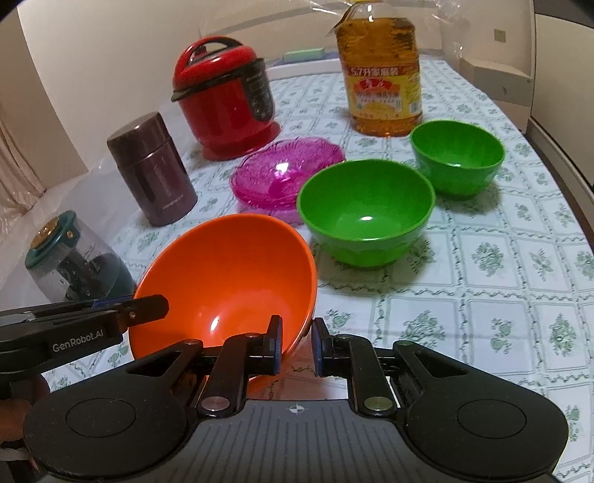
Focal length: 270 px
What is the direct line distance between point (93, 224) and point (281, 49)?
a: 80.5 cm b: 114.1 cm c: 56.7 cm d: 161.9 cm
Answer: d
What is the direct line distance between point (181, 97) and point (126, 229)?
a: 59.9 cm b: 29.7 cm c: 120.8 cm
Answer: b
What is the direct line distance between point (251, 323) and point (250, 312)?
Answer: 0.9 cm
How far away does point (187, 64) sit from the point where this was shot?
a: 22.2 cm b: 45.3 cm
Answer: b
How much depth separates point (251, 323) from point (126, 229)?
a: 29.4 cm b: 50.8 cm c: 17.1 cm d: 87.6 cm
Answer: a
